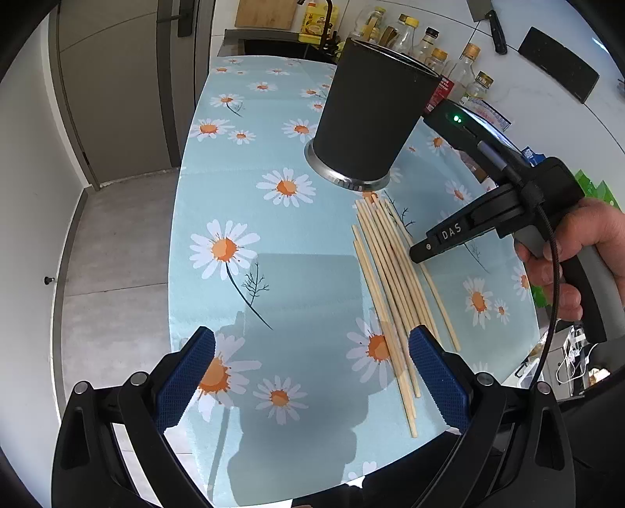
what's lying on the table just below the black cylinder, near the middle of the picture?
it's a bunch of thin light wooden sticks that look like chopsticks.
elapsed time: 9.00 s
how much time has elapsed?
9.00 seconds
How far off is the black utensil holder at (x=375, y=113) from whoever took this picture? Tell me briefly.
About 19.8 centimeters from the camera.
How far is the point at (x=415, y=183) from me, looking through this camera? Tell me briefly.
Somewhere near 32.3 centimeters.
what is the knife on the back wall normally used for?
it's normally used for cutting and chopping food.
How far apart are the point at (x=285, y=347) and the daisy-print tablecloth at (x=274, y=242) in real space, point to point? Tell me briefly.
Best guess: 9.3 centimeters.
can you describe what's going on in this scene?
a table with a light blue floral cover has a dark cylindrical container and some thin wooden sticks on it. a hand on the right holds a black handheld device with a cable, and two gripper fingers with blue pads show at the bottom. bottles line the white wall at the back, and there's a grey door on the left.
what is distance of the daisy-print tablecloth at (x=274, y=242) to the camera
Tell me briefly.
21.7 centimeters from the camera.
